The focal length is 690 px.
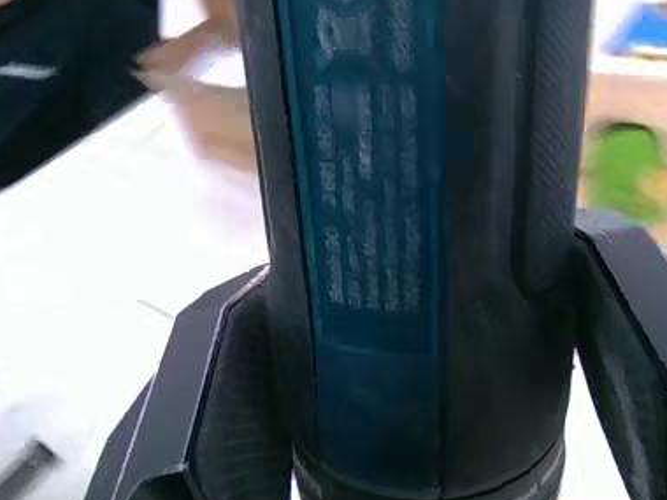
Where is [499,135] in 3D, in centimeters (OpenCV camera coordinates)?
(1.5, -1.0, 6.1)

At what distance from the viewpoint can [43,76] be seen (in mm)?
940

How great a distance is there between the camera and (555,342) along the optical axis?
7.6 cm

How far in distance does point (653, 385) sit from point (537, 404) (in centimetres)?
1.8

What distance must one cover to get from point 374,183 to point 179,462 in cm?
3.0

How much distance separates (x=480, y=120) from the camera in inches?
2.35

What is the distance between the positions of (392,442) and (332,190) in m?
0.030

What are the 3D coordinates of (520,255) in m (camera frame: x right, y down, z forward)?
(0.018, 0.000, 0.067)

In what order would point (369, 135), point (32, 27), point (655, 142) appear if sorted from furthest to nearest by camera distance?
point (32, 27), point (655, 142), point (369, 135)

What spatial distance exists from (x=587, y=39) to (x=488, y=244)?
21 mm

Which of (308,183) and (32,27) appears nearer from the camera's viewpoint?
(308,183)

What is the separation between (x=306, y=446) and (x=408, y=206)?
0.118ft

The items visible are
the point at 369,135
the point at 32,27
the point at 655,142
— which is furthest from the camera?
the point at 32,27

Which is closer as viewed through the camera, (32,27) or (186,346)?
(186,346)

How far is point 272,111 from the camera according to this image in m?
0.064

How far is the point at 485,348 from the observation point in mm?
70

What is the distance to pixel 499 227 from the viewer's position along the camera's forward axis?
0.065 m

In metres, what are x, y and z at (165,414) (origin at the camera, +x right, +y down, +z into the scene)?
(-0.016, 0.016, 0.067)

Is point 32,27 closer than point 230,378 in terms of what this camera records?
No

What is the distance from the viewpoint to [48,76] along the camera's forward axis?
94.2cm

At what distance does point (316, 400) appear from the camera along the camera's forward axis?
0.255ft

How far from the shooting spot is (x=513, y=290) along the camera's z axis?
0.225 feet

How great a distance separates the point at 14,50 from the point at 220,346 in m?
0.982
